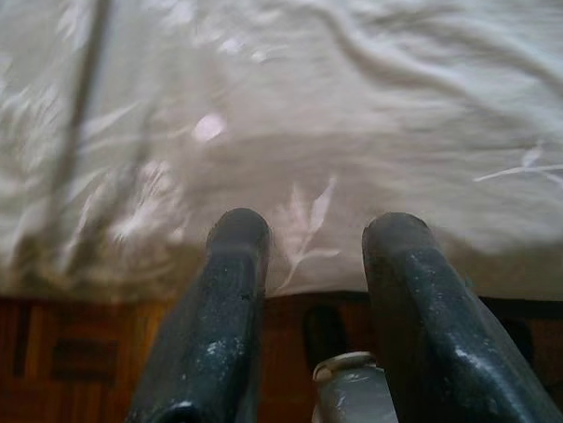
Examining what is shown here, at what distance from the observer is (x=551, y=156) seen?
10.00 inches

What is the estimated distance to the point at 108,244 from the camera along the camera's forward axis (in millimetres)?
298

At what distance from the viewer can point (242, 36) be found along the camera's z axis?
296 millimetres

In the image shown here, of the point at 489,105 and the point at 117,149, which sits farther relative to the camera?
the point at 117,149

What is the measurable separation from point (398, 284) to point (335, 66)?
9.67 inches

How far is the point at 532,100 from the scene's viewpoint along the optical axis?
0.850 feet

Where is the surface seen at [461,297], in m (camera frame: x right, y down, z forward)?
(0.030, 0.014, 0.062)

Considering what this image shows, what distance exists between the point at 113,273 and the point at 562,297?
0.347 meters

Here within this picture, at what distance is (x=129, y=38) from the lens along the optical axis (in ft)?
1.007

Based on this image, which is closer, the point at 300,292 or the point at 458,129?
the point at 458,129

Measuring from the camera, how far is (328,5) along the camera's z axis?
29.1 centimetres

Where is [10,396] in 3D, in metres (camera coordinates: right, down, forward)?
(-0.597, 0.408, 0.837)

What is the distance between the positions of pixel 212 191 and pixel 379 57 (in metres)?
0.160

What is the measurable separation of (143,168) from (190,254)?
0.250 ft

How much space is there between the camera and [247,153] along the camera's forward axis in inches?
11.15

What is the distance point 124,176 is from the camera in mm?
295

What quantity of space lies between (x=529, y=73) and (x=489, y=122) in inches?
1.79

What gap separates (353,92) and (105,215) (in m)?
0.212

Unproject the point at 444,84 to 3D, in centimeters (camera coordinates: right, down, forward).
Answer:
(11.7, -9.2, 26.9)

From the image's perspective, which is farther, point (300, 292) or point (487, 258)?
point (300, 292)

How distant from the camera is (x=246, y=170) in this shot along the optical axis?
28.3 cm
